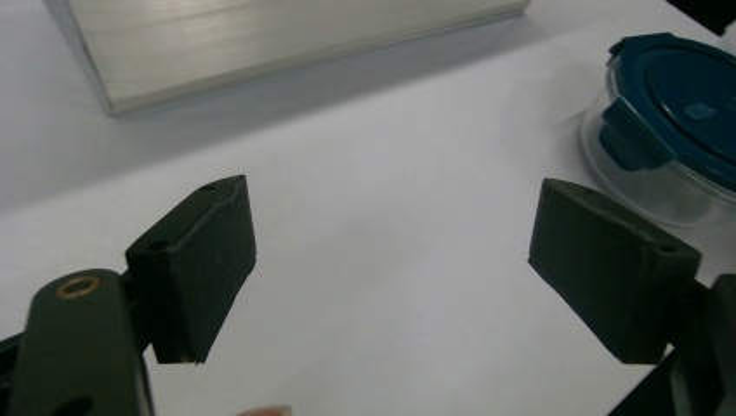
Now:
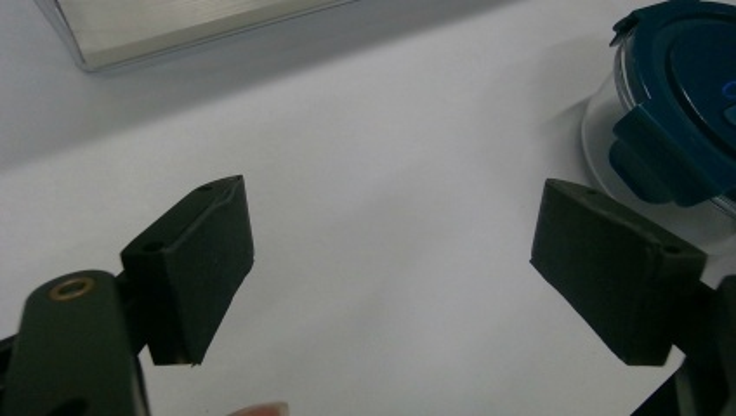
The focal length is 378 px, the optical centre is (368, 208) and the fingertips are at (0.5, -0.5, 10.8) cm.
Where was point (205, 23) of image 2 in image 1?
[220, 74]
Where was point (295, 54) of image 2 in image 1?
[303, 100]
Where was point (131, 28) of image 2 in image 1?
[154, 78]
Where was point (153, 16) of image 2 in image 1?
[174, 68]
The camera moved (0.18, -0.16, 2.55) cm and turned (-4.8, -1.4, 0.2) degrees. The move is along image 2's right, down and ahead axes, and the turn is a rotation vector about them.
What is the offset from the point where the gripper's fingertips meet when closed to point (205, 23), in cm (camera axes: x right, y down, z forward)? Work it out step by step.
Match in image 1: (220, 74)
Lens distortion: small
With the camera's turn undone = (220, 74) rotated by (4.8, 1.4, -0.2) degrees = (225, 39)
Disparity in x = 225 − 205 = 20 px
Pixels from centre = 225 − 368 = -143 px
Depth = (focal length × move right − pixels from centre × move ahead) ÷ disparity = (378 × 0.18 − (-143) × 2.55) ÷ 20 = (68.04 − (-364.65)) ÷ 20 = 432.69 ÷ 20 = 21.6 cm
Right of the camera ≈ -9.4 cm
Down from the camera ≈ -10.7 cm
From the fingertips = (right, down, depth) − fingertips = (-9.4, -10.7, 21.6) − (0.5, -0.5, 10.8) = (-9.9, -10.2, 10.8) cm
Would the fingertips close on that exact spot? no
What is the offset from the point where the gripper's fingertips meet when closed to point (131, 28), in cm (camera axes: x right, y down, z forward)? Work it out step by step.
Match in image 1: (154, 78)
Lens distortion: small
With the camera's turn undone = (154, 78) rotated by (4.8, 1.4, -0.2) degrees = (159, 44)
Disparity in x = 159 − 131 = 28 px
Pixels from centre = 159 − 368 = -209 px
Depth = (focal length × move right − pixels from centre × move ahead) ÷ disparity = (378 × 0.18 − (-209) × 2.55) ÷ 28 = (68.04 − (-532.95)) ÷ 28 = 600.99 ÷ 28 = 21.5 cm
Right of the camera ≈ -13.7 cm
Down from the camera ≈ -10.4 cm
From the fingertips = (right, down, depth) − fingertips = (-13.7, -10.4, 21.5) − (0.5, -0.5, 10.8) = (-14.2, -9.9, 10.7) cm
Would the fingertips close on that exact spot? no
